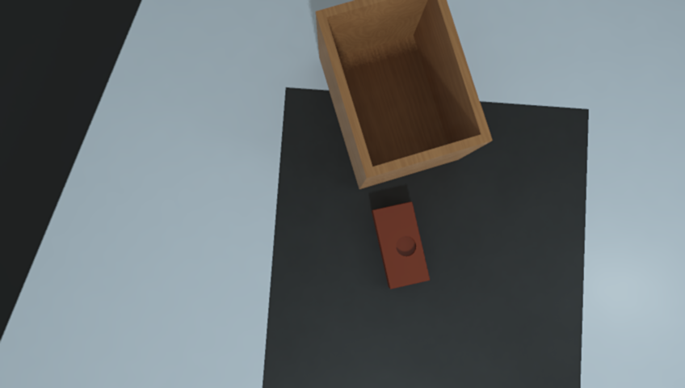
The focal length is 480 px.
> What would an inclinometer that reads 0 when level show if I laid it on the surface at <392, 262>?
0°
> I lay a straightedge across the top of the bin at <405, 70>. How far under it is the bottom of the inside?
11 centimeters
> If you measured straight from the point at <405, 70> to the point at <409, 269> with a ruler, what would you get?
22 centimeters
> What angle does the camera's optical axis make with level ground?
86°
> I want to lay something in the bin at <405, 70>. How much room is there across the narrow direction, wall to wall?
10 centimeters
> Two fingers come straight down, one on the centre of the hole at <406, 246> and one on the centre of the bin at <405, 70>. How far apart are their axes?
16 centimeters
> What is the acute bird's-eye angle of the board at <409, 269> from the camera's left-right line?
78°
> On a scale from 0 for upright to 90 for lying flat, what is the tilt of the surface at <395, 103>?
90°
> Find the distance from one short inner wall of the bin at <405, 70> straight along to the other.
14 centimeters
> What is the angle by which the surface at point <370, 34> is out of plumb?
0°
